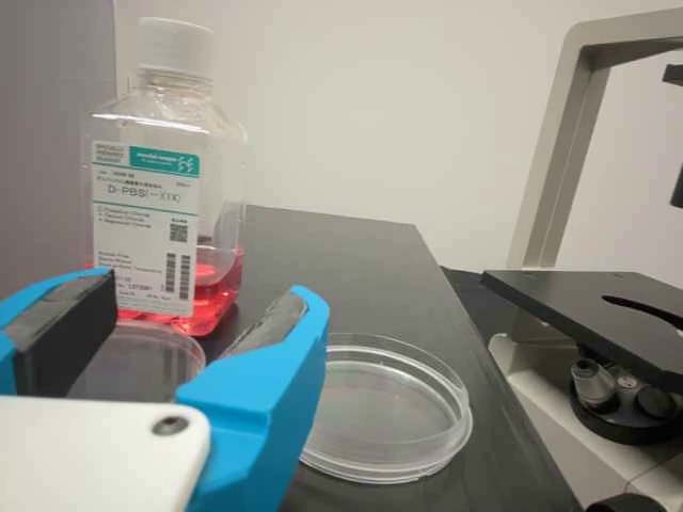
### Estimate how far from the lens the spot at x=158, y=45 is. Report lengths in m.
Depth: 0.238 meters.

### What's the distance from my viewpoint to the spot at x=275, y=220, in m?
Looks like 0.590 meters.

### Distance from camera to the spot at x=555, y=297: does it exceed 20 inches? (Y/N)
N

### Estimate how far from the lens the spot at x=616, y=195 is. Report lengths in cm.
The depth is 106.5 centimeters.

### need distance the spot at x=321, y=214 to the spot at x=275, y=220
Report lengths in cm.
Looks like 9.2 centimeters.

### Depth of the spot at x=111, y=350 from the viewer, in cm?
Approximately 24.5 centimeters.

